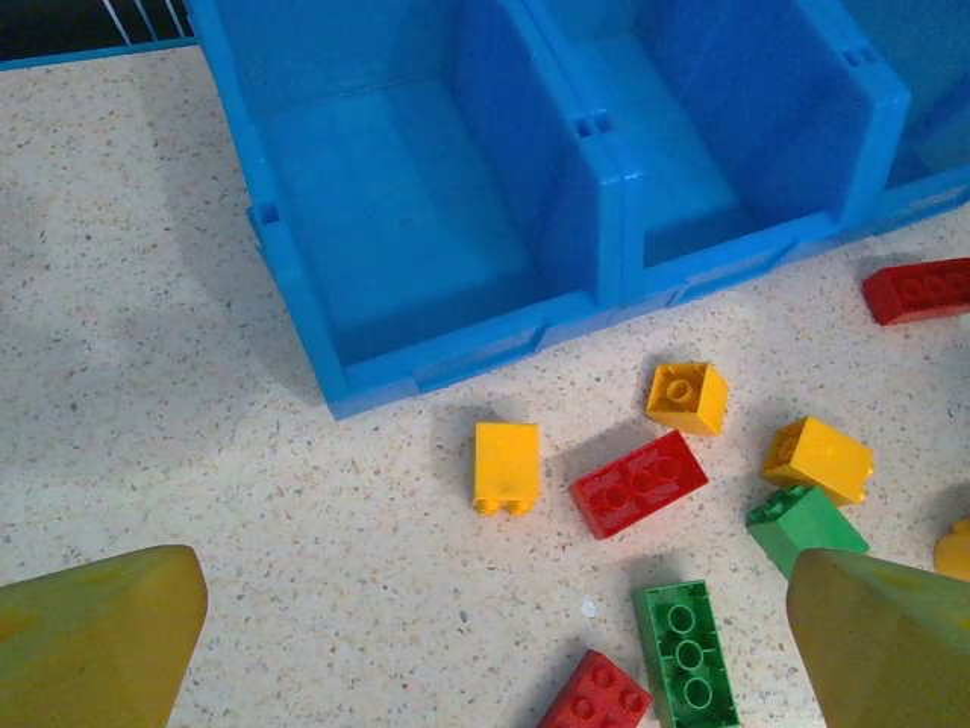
If the image were spun a whole turn in its own plane, would the yellow brick at pixel <506, 448> lie to the left or right of the red two-by-four studded plastic brick at pixel <920, 291>? left
Trimming the picture from its left side, which would disappear sooner: the small red studded plastic brick at pixel <658, 473> or the red two-by-four studded plastic brick at pixel <920, 291>? the small red studded plastic brick
In a horizontally mirrored copy of this shot, the yellow brick at pixel <506, 448> sits on which side of the small red studded plastic brick at pixel <658, 473>, left or right? right
If you pan a magnifier downward starting at the photo's top edge, which of the small red studded plastic brick at pixel <658, 473> or the red two-by-four studded plastic brick at pixel <920, 291> does it pass over first? the red two-by-four studded plastic brick
If the gripper's lateral error is its position minus the small yellow square at pixel <810, 454>'s, with leftward positive in the camera view, is that error positive or negative? positive
If the robot was trying to centre the small yellow square at pixel <810, 454>, did its aim overshoot to the left? yes
